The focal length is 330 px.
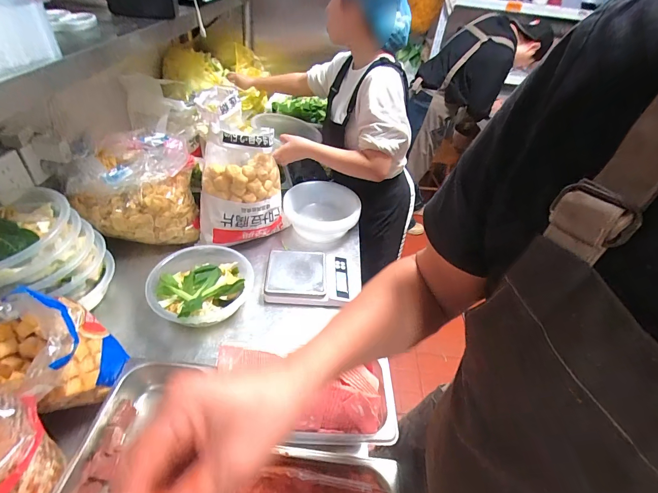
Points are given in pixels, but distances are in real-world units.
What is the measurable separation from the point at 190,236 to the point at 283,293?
31.6 cm

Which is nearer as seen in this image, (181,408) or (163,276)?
(181,408)

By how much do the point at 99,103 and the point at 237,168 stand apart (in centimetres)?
47.0

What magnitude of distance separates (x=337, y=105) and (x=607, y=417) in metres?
1.056

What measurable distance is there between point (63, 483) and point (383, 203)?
36.92 inches

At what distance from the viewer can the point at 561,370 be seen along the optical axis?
7.47 inches

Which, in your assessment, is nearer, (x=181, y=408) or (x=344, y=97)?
(x=181, y=408)

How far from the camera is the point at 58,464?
0.468 metres

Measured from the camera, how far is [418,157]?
203.2 cm

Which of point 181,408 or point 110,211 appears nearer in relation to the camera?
point 181,408

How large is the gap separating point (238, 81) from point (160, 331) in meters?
0.974

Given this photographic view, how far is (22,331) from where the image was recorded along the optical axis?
54.7cm

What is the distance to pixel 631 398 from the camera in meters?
0.165

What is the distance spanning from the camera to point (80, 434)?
0.545 metres

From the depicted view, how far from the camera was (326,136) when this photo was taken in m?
1.239

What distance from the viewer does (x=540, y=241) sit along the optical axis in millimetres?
203

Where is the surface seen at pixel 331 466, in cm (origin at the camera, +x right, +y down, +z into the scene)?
(0.3, 33.5, 50.4)

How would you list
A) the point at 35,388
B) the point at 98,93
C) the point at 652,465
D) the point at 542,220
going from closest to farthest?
the point at 652,465 < the point at 542,220 < the point at 35,388 < the point at 98,93

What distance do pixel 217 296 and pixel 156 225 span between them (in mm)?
264

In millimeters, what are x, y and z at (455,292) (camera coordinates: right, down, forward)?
(152, 55, 399)

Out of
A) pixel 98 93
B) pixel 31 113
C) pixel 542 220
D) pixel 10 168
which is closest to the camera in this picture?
pixel 542 220

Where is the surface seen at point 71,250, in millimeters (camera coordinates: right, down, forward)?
(-507, 9, 654)

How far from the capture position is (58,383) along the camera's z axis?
47.6 centimetres
